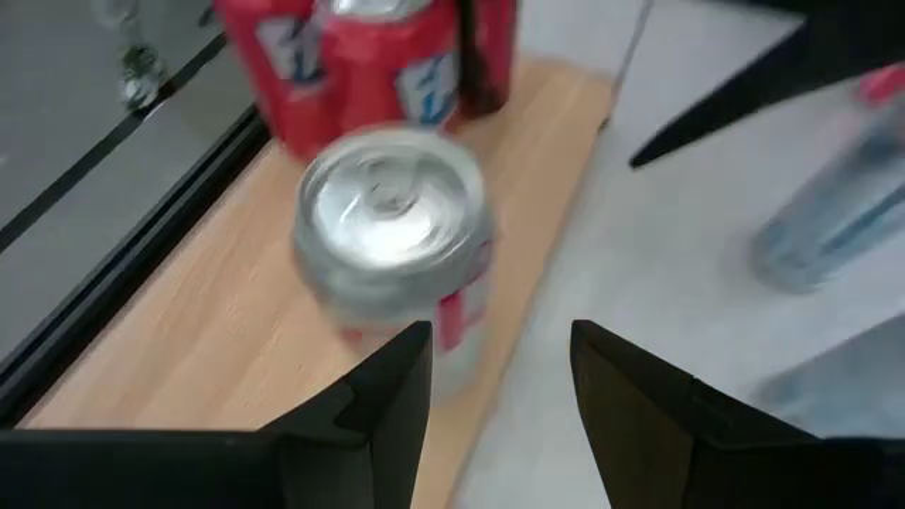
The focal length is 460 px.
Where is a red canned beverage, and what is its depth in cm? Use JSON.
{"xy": [390, 37], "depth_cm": 18.2}
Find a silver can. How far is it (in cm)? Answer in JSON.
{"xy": [393, 224], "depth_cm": 12.3}
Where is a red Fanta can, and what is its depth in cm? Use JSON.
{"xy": [272, 27], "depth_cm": 21.2}
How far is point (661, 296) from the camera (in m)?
0.30
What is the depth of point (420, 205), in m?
0.13
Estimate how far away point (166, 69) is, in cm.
174.1
